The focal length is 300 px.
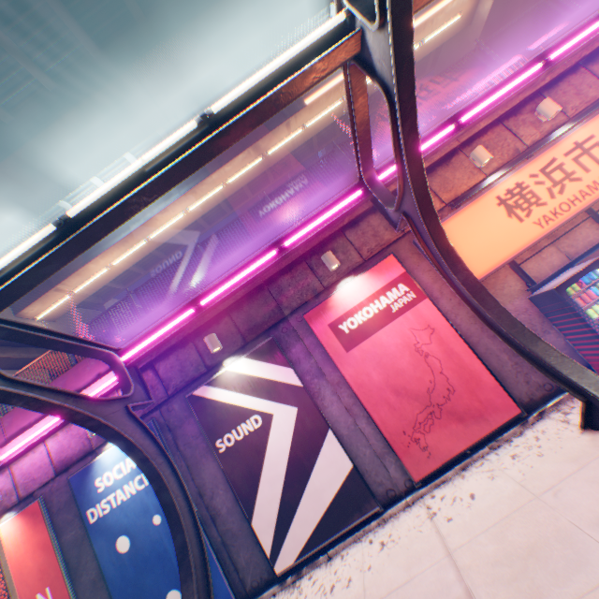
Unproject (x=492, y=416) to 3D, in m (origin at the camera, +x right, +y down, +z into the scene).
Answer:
(4.03, 2.45, 6.24)

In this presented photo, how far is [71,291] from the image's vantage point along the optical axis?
15.6 metres

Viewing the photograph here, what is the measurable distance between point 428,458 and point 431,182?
21.2ft

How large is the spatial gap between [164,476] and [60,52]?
12.5 m

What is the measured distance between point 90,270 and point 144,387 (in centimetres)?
1115

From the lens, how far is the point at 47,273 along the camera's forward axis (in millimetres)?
4262

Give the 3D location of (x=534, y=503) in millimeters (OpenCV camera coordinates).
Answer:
(3337, 2886, 4246)

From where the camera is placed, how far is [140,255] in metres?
16.3

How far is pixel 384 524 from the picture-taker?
612 centimetres

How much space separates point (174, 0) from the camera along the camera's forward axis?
9.45 meters

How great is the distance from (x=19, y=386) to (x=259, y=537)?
5.53 meters

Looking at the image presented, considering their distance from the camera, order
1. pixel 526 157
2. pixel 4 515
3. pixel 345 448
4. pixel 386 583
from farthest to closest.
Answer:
pixel 4 515
pixel 526 157
pixel 345 448
pixel 386 583

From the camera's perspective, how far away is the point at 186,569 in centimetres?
524

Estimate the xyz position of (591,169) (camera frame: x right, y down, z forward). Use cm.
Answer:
(657, -291, 673)

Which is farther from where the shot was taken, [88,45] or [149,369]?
[88,45]

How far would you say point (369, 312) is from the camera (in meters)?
7.10

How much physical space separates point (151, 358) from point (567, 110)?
39.7 ft

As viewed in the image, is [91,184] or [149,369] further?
[91,184]

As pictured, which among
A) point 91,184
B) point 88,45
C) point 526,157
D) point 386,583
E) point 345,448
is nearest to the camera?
point 386,583

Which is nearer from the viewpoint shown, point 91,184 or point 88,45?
point 88,45

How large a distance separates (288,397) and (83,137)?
10.8m

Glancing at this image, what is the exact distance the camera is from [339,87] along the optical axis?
14445 millimetres

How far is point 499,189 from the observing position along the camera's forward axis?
7.00 meters
